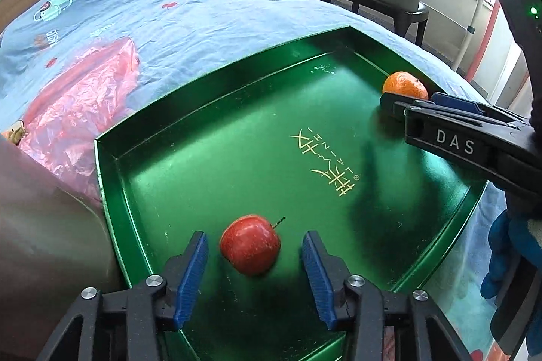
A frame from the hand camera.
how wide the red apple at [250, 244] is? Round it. 3 centimetres
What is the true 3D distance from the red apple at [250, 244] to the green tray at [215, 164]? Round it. 8 centimetres
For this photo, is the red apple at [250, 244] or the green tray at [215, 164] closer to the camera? The red apple
